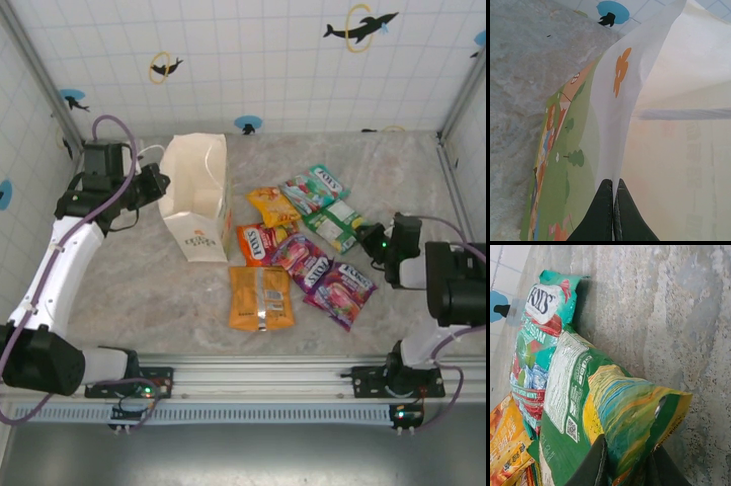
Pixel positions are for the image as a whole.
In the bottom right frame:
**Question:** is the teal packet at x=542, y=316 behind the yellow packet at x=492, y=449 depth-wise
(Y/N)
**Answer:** N

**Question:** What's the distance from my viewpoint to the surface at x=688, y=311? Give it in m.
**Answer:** 0.104 meters

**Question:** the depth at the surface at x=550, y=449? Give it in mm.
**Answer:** 144 millimeters

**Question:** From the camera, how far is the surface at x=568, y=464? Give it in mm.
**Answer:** 123 millimeters

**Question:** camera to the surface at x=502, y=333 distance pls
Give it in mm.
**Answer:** 503 millimeters

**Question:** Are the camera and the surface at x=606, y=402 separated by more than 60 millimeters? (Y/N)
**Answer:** Y

